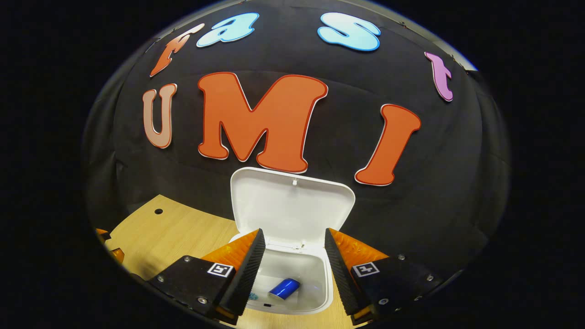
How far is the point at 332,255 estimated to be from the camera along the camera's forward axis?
0.100m

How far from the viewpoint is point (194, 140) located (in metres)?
0.375

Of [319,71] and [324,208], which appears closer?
[324,208]

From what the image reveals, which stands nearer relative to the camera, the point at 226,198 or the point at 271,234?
the point at 271,234

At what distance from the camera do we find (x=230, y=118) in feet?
1.091

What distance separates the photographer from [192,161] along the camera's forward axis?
421mm

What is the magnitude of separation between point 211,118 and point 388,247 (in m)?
0.866

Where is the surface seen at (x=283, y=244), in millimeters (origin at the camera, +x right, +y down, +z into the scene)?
(-20, 167, 251)

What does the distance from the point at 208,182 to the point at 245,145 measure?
240 mm

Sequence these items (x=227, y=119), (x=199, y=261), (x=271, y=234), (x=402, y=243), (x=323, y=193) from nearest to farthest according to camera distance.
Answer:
(x=199, y=261), (x=323, y=193), (x=271, y=234), (x=227, y=119), (x=402, y=243)

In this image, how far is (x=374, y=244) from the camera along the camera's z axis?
0.515 metres

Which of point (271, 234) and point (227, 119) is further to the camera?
point (227, 119)

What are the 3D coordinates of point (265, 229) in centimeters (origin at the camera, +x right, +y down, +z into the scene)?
(-5.0, 12.3, 23.8)

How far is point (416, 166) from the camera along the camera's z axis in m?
0.369

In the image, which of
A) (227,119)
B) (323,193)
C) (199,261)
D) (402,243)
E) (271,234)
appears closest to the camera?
(199,261)

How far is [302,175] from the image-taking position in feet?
1.340

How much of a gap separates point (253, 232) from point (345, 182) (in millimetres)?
350

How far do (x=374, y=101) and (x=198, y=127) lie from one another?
49.4cm

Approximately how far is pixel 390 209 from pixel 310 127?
0.470 m

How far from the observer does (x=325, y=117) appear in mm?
329

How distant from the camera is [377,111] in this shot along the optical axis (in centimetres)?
30.9

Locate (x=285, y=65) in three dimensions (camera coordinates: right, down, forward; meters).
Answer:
(-0.020, -0.281, 0.270)

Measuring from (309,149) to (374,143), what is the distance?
0.182 m
